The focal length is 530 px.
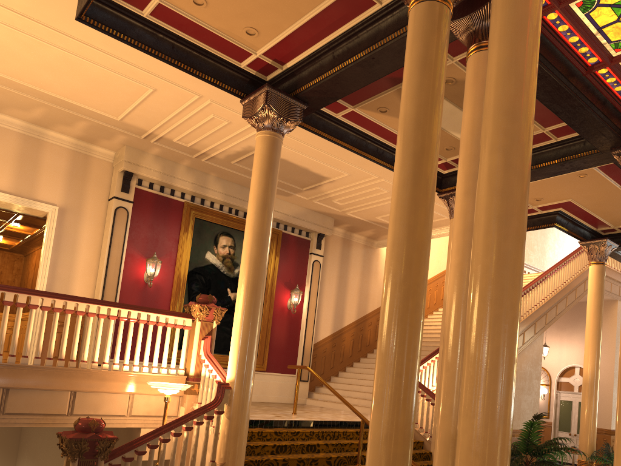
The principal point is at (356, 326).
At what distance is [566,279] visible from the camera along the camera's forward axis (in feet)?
50.3

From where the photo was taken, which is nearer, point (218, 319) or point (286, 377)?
point (218, 319)

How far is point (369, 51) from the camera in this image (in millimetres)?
5935

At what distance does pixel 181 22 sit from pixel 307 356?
844cm

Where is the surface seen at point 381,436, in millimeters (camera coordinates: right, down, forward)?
(232, 814, 3918)

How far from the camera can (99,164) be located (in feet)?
34.0

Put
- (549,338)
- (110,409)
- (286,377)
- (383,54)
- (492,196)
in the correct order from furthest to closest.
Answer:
(549,338)
(286,377)
(110,409)
(383,54)
(492,196)

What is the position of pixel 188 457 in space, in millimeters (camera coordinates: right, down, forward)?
(-2279, 1841, 7423)

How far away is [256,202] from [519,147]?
13.5ft

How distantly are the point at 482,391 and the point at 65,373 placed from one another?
211 inches

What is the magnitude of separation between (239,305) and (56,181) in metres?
5.72

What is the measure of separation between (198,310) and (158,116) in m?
3.67

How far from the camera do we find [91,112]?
8.87 m

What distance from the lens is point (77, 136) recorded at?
32.4ft

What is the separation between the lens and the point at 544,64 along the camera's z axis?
590cm

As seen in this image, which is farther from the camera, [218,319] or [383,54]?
[218,319]

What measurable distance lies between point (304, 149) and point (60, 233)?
4835 millimetres

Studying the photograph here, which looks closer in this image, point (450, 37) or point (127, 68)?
point (450, 37)

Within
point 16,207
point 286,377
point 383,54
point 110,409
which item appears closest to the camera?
point 383,54

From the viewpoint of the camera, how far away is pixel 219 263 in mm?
11808

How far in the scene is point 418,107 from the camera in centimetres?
415

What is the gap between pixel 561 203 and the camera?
10.8 m

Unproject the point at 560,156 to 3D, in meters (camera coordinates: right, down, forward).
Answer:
(3.22, -2.67, 8.27)
